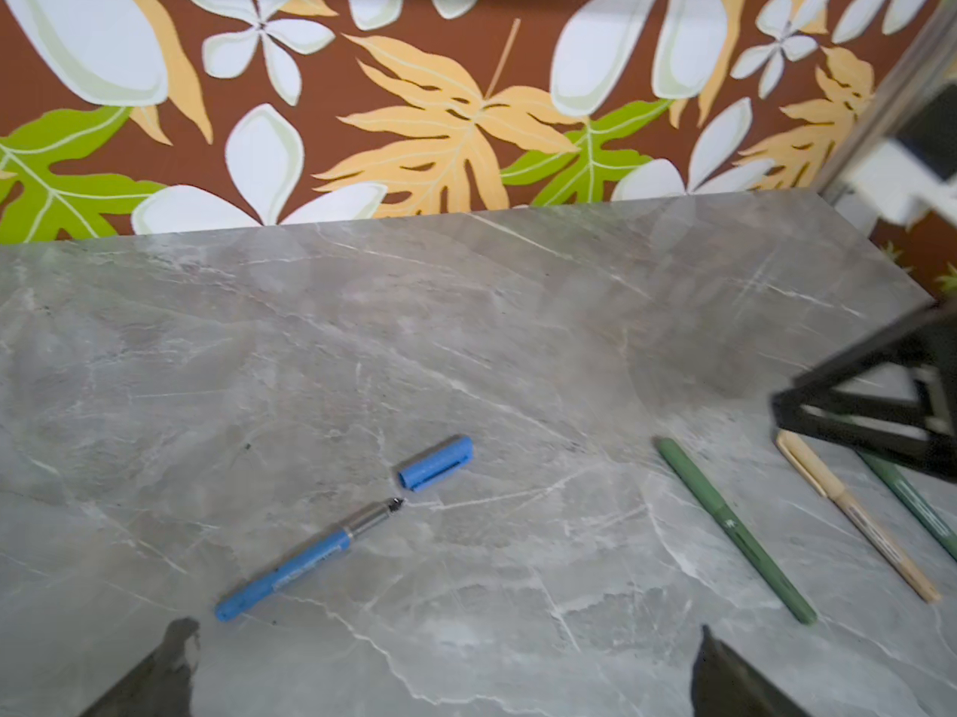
Give me the side offset to the uncapped blue pen seen at x=304, y=559, measured from the fingertips. I need it in millimeters. No need to be exact. Reply in plain English. Answer: My estimate is 79 millimetres to the left.
fingertips to the loose blue pen cap seen at x=436, y=461, forward component along the gripper's pointing direction only? I need it in millimeters. No need to be exact. Reply in plain English. Answer: 225 millimetres or so.
Determine if the end effector, advanced 300 millimetres along its pointing direction, would still be short of the uncapped blue pen seen at x=304, y=559. Answer: no
